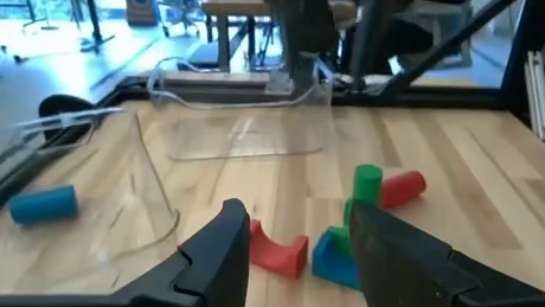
1. Which is closer to where the photo was taken from, the surface at (422,263) or the surface at (14,85)?
A: the surface at (14,85)
B: the surface at (422,263)
B
2. Roughly how far is the surface at (226,244) from the surface at (88,5) in the actual scene?
A: 4605 mm
B: 1376 mm
C: 2517 mm
A
3. Camera-to-surface at (199,202) range?
A: 769 mm
B: 459 mm
C: 2160 mm
D: 1289 mm
B
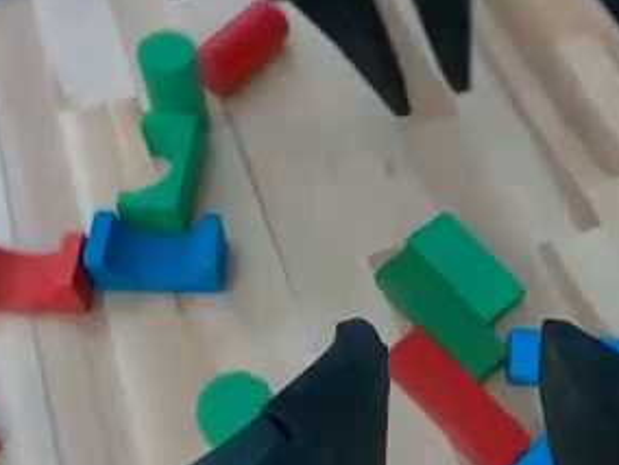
4. Which is closer to where the photo was taken from, the surface at (347,73) or the surface at (280,365)?
A: the surface at (280,365)
B: the surface at (347,73)
A
5. Roughly how far is the surface at (192,79) from the surface at (280,365) in the actual scene?
A: 152 mm
B: 38 mm
C: 306 mm
D: 76 mm
A
6. Camera-to-surface at (567,356) range?
A: 88 mm
B: 269 mm
C: 154 mm
A
